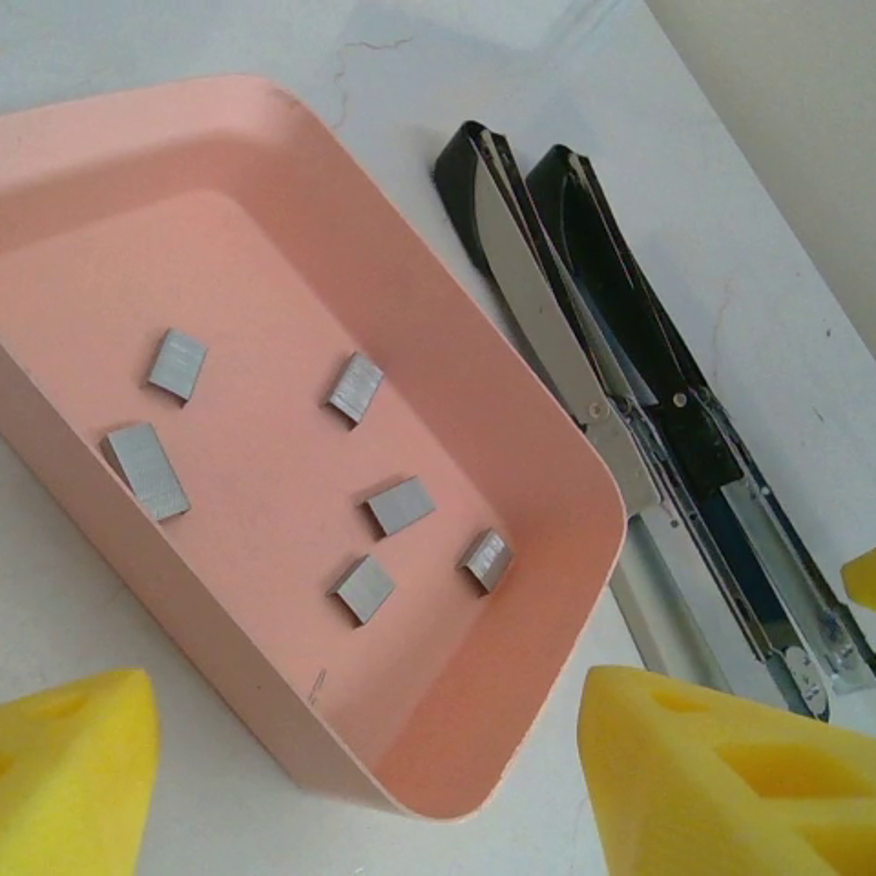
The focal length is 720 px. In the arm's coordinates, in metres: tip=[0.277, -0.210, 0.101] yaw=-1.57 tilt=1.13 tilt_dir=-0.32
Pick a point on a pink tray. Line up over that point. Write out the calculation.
Pink tray: pixel (77, 229)
Going straight down, the gripper lands at: (148, 782)
Gap right in the picture ~ -0.046 m
Gap up in the picture ~ 0.139 m
Picture right, in the arm's axes = (cos(yaw), sin(yaw)) = (cos(-1.57), sin(-1.57)) = (0.001, -1.000)
Picture up, in the arm's axes = (-sin(yaw), cos(yaw)) = (1.000, 0.001)
Move = gap right * picture right + gap up * picture up = -0.046 * (0.001, -1.000) + 0.139 * (1.000, 0.001) = (0.139, 0.046) m
Target = tip + move = (0.277, -0.210) + (0.139, 0.046) = (0.416, -0.164) m
Distance to move = sqrt(0.139**2 + 0.046**2) = 0.146 m
Lined up before the move (within 0.02 m)? 0.146 >= 0.02, so no
